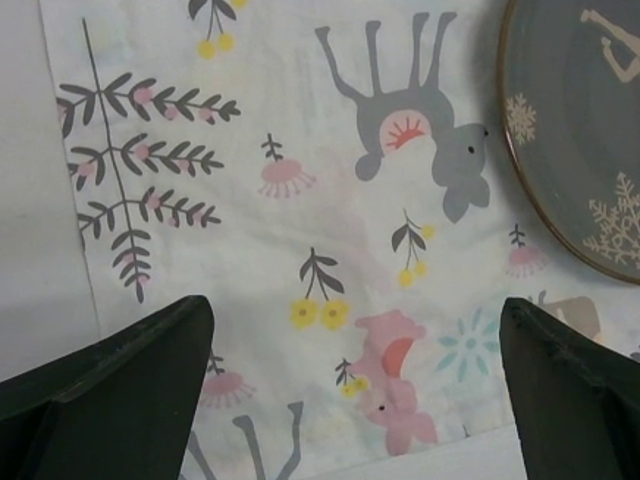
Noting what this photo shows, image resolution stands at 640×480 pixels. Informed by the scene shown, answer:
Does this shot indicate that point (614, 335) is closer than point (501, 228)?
No

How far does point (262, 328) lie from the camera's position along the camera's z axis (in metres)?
0.27

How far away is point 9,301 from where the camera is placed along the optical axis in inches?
9.64

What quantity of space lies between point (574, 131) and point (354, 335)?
6.12 inches

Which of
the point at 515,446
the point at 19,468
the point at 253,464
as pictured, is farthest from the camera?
the point at 515,446

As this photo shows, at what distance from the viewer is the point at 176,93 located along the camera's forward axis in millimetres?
253

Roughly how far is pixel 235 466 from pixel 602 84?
0.27 metres

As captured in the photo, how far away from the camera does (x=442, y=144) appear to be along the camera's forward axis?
27.7 cm

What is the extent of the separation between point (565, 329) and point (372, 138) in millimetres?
174

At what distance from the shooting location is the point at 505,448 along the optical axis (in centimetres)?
29.7

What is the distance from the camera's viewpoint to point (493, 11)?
0.28 meters

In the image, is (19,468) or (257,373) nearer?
(19,468)

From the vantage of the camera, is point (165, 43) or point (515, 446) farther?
point (515, 446)

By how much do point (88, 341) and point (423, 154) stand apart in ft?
0.56

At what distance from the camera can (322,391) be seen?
0.896ft

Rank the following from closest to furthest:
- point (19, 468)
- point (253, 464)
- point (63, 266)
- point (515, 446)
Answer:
1. point (19, 468)
2. point (63, 266)
3. point (253, 464)
4. point (515, 446)

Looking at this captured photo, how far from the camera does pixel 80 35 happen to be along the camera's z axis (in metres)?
0.24

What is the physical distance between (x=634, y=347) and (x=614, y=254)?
0.209ft

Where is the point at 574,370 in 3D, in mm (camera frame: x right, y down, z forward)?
(42, 22, 91)

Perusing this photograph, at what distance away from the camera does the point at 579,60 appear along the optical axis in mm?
288

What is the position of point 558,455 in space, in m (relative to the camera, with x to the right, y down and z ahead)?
(0.043, 0.039, 0.100)

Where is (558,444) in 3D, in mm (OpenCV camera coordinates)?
(43, 37, 99)

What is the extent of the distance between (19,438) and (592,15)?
313 millimetres
